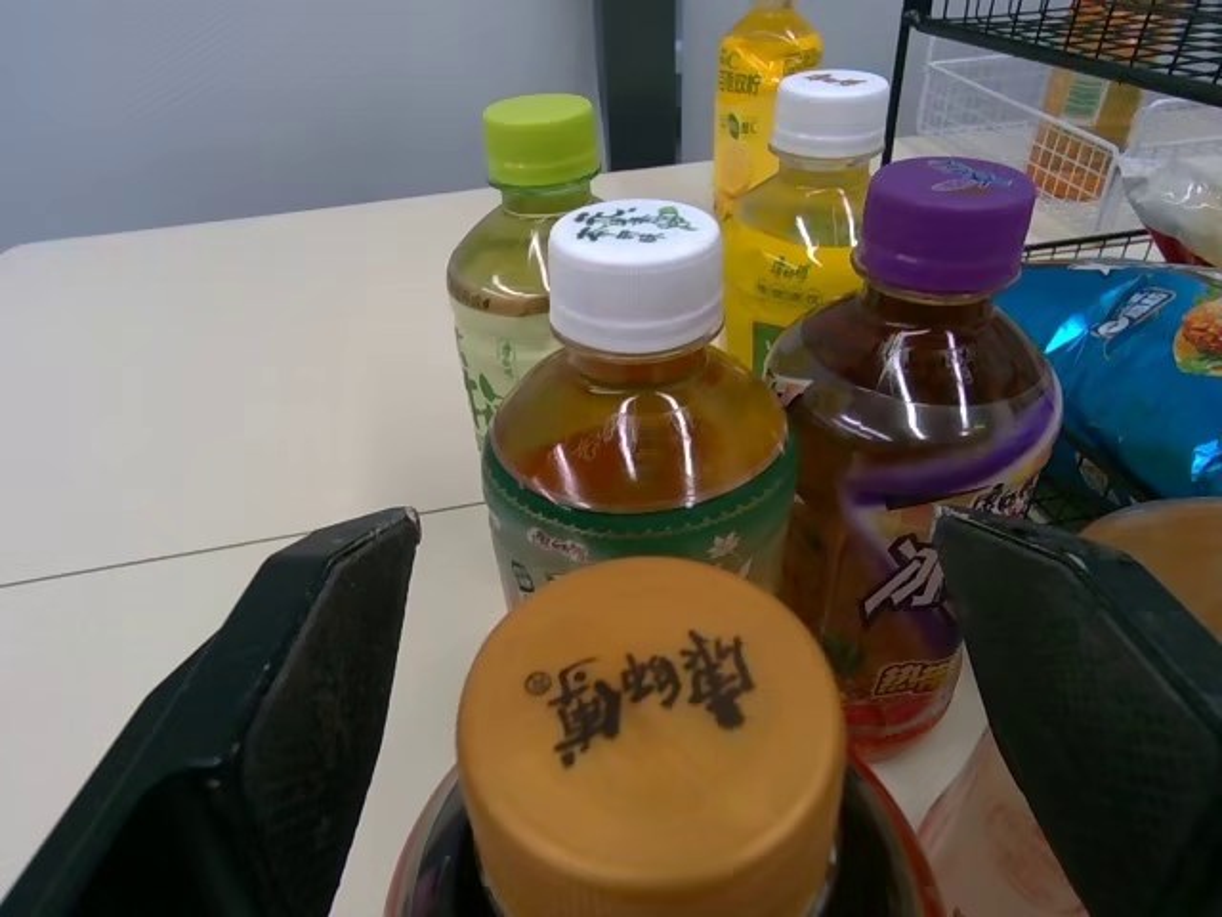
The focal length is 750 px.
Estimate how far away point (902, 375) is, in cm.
14.5
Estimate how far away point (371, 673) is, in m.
0.08
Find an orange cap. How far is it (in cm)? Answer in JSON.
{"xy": [650, 736], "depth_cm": 6.0}
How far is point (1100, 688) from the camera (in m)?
0.07
